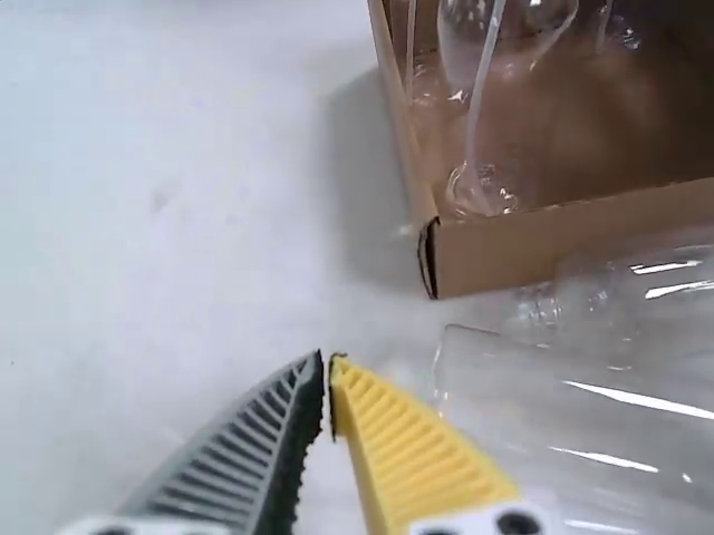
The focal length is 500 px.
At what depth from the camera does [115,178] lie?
1.015ft

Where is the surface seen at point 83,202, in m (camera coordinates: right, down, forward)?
(-0.165, -0.041, 0.304)

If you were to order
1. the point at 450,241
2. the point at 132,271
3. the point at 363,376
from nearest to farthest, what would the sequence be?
the point at 363,376 < the point at 450,241 < the point at 132,271

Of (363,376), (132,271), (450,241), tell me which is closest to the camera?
(363,376)

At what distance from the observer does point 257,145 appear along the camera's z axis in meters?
0.308

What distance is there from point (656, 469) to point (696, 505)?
15 mm

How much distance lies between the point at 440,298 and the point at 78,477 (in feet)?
0.567

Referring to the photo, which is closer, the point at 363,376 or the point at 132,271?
the point at 363,376

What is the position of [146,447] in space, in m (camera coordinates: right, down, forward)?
(-0.089, 0.075, 0.213)

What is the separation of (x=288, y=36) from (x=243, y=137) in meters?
0.105

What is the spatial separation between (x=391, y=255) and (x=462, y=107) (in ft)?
0.337

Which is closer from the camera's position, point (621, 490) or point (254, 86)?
point (621, 490)

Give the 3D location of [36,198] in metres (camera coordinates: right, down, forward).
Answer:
(-0.199, -0.044, 0.313)

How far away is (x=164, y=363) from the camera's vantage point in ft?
0.763

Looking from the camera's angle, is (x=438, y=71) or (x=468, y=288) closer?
(x=468, y=288)

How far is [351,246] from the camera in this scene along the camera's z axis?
0.846 ft

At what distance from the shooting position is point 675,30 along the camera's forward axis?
0.925ft

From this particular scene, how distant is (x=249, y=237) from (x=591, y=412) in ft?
0.586

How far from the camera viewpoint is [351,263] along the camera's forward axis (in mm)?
252

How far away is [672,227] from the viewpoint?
0.204m

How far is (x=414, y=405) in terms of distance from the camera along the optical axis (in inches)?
4.38

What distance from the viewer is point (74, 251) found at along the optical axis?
28.3cm

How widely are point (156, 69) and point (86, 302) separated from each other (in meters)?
0.193
